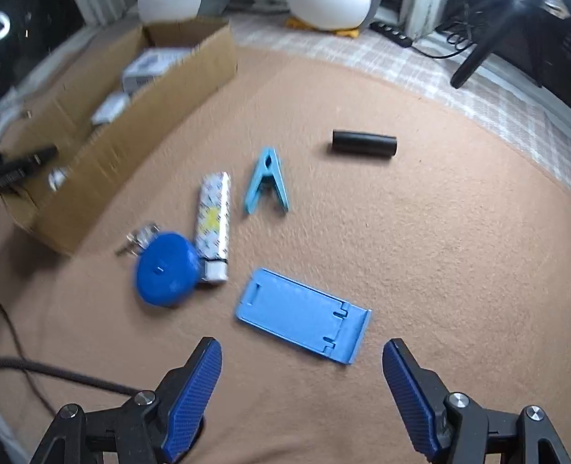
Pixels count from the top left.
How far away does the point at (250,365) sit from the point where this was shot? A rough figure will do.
~16 cm
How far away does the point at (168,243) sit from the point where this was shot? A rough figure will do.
~17 cm
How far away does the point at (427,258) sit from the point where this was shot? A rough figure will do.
~18 cm
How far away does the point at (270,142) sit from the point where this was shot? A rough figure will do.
~23 cm
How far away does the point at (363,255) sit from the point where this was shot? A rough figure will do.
~18 cm
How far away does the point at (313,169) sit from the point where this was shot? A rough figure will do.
~21 cm
